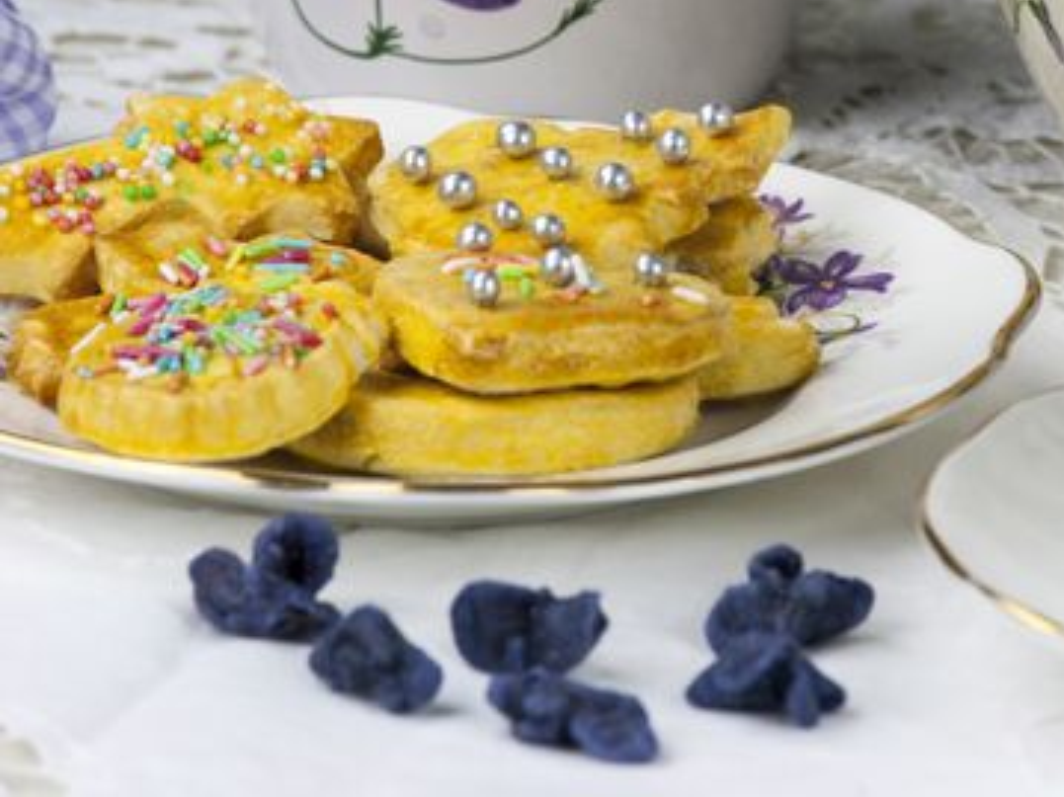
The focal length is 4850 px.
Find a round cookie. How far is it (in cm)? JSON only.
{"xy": [499, 428], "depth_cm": 67.1}
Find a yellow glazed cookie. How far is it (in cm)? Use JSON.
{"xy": [573, 185], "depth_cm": 73.3}
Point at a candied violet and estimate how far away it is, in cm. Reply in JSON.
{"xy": [573, 715], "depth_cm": 62.6}
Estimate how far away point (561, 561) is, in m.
0.681
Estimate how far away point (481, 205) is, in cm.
72.7
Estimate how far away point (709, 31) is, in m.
0.864
